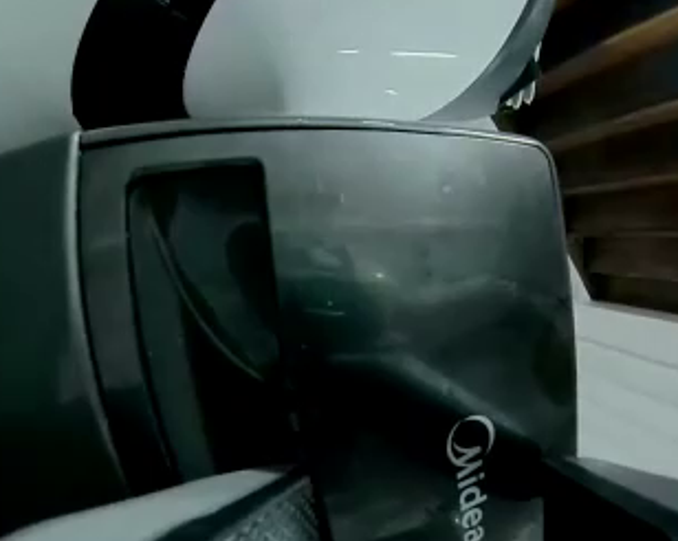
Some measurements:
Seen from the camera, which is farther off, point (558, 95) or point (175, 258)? point (558, 95)
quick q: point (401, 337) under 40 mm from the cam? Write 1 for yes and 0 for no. 0
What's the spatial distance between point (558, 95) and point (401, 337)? about 1669 mm
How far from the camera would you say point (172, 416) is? about 89 mm
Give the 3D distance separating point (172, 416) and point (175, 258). about 44 mm
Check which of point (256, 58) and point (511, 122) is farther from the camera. point (511, 122)
